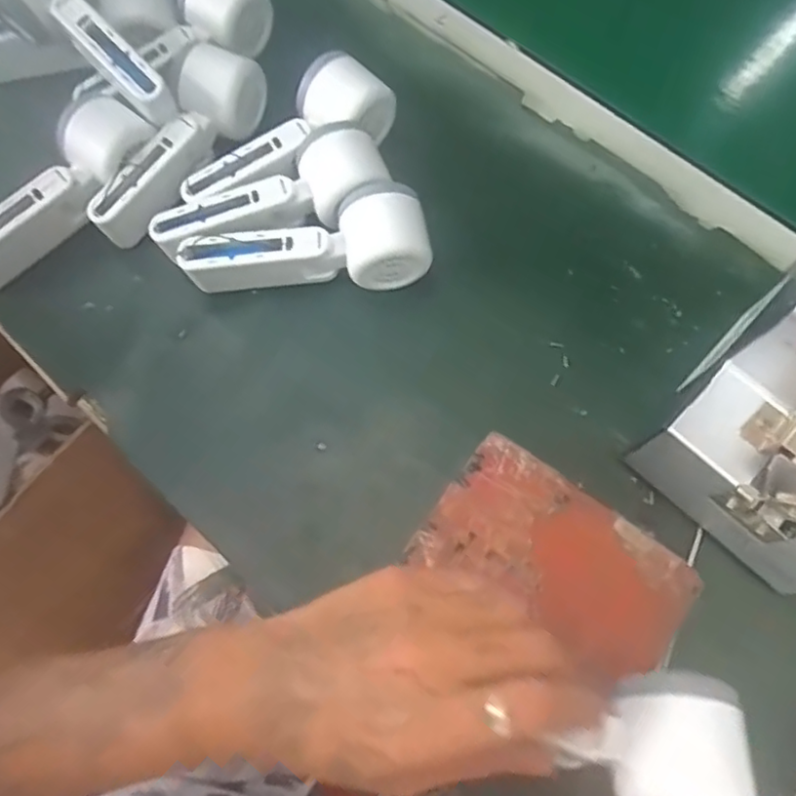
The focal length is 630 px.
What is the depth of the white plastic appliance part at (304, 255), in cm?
42.9
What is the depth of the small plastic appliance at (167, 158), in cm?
45.5
